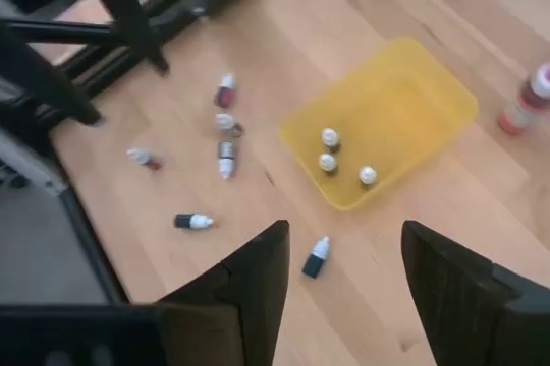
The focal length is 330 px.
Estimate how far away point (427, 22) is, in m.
0.446
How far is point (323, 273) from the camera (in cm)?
38.3
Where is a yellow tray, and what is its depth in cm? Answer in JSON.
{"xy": [404, 97], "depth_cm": 42.2}
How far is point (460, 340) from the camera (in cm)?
7.2
